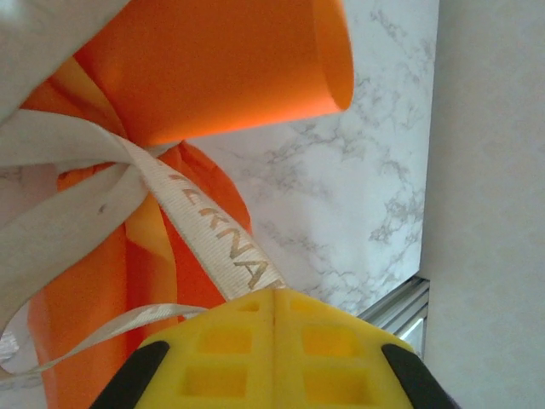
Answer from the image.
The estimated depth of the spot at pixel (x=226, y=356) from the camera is 2.4in.
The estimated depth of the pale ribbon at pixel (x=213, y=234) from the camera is 4.2in.
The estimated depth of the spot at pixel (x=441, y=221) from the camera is 23.1in.
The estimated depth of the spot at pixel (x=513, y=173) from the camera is 19.9in.
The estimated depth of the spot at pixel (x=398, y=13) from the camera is 16.1in.
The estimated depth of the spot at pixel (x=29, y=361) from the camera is 6.9in.
